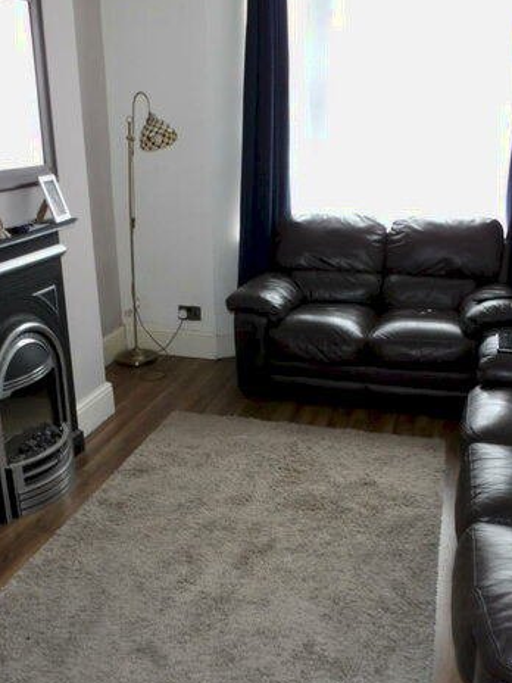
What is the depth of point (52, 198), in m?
2.90
